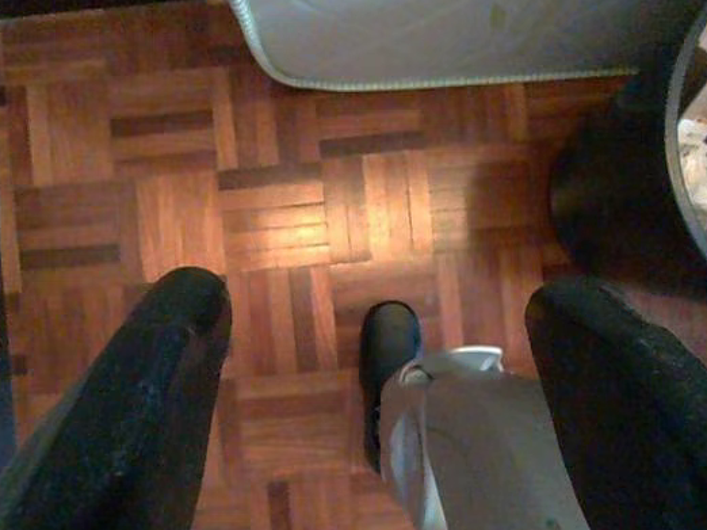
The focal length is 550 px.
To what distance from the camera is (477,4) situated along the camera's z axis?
0.458 meters

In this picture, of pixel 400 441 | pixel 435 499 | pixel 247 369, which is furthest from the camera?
pixel 247 369

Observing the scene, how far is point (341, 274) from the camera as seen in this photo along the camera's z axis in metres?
0.665

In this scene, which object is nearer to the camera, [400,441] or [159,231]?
[400,441]

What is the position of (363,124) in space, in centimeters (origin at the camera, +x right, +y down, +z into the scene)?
(1.2, -16.9, 66.7)

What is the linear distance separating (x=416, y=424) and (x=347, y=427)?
0.372 metres

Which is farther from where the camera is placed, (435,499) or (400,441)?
(400,441)

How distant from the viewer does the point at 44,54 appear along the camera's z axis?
66.3 centimetres

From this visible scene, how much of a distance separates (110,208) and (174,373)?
0.661 metres

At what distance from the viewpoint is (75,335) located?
659 millimetres

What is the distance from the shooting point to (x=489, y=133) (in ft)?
2.186

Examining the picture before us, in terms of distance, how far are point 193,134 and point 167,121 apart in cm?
3.5

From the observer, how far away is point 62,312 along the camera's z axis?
2.164ft

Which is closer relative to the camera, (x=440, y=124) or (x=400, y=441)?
(x=400, y=441)

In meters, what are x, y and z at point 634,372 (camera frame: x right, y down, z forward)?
(0.036, 0.014, 0.071)

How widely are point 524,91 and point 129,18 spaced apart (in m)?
0.484

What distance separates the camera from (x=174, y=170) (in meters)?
0.665

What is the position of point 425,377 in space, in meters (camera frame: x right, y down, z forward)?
(0.044, 0.069, 0.339)

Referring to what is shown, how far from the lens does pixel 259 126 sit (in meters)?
0.666

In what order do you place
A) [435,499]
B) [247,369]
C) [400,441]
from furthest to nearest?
[247,369] → [400,441] → [435,499]

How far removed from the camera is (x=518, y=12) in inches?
18.93

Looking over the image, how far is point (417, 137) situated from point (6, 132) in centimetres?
50.0

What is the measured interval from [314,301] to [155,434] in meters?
0.605
